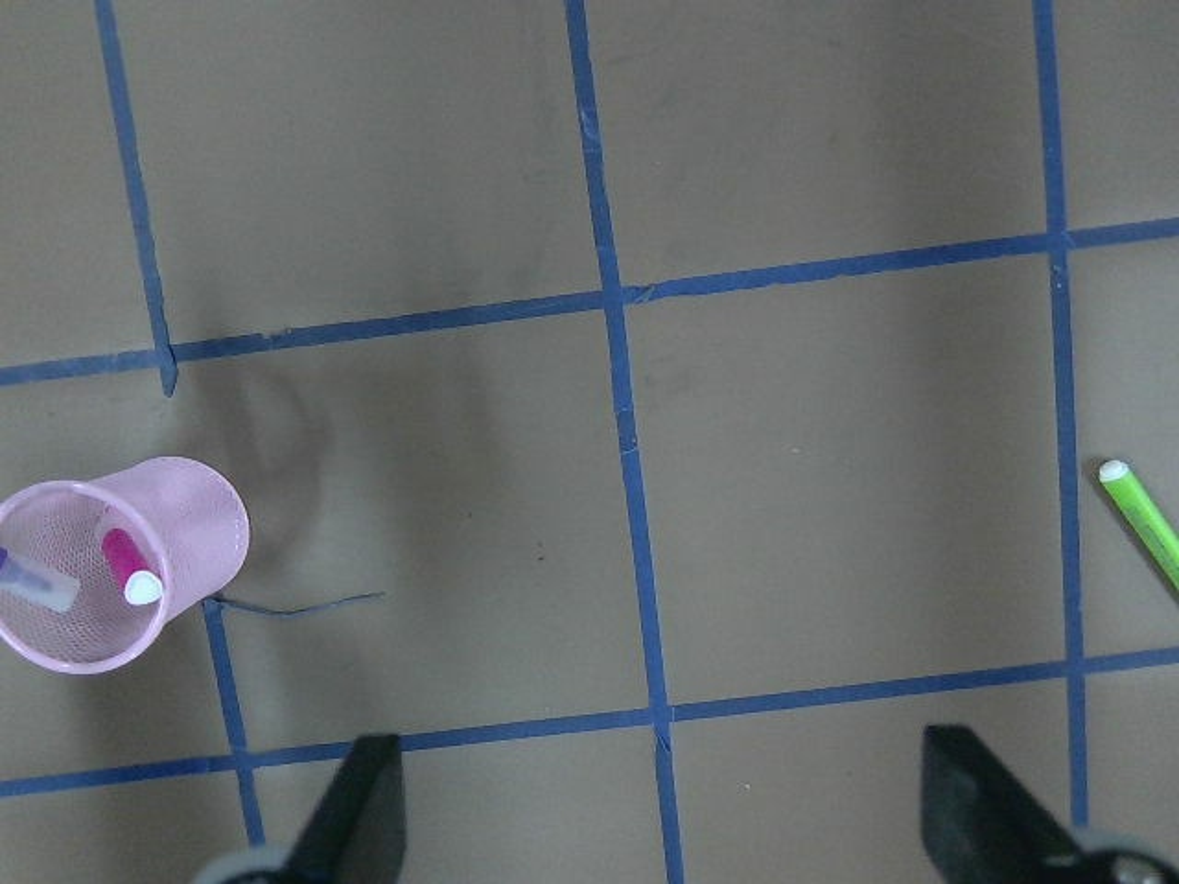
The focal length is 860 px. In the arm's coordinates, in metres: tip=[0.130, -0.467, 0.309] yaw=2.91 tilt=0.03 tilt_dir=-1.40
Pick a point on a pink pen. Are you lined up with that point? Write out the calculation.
Pink pen: pixel (140, 584)
Where the gripper would land: (624, 499)
Gap right in the picture ≈ -0.209 m
Gap up in the picture ≈ -0.016 m
Picture right, in the arm's axes = (cos(yaw), sin(yaw)) = (cos(2.91), sin(2.91)) = (-0.973, 0.230)
Picture up, in the arm's axes = (-sin(yaw), cos(yaw)) = (-0.230, -0.973)
Move = gap right * picture right + gap up * picture up = -0.209 * (-0.973, 0.230) + (-0.016) * (-0.230, -0.973) = (0.207, -0.033) m
Target = tip + move = (0.130, -0.467) + (0.207, -0.033) = (0.337, -0.500) m
Length of the move = sqrt(0.207^2 + (-0.033)^2) = 0.210 m
Lined up (within 0.02 m)? 0.210 >= 0.02, so no
